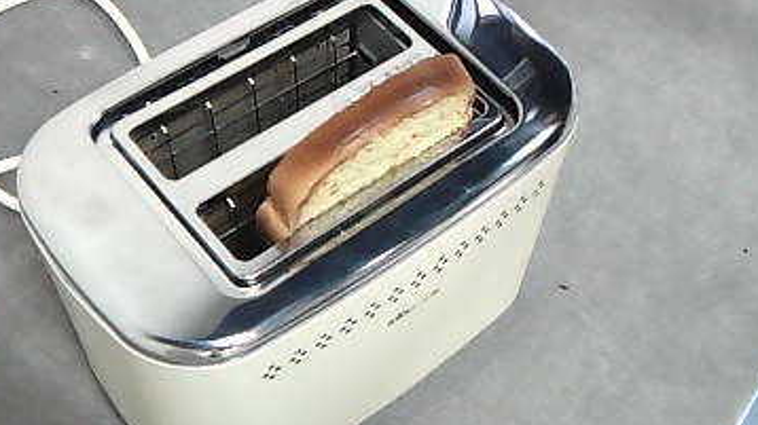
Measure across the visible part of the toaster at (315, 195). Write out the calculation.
Actual size ≈ 21.2 cm
Endpoints: (217, 26), (422, 377)
Apparent size = √((422 - 217)² + (377 - 26)²) = 406 px
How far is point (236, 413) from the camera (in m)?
0.420
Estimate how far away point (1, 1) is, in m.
0.704
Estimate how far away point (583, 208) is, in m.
0.637
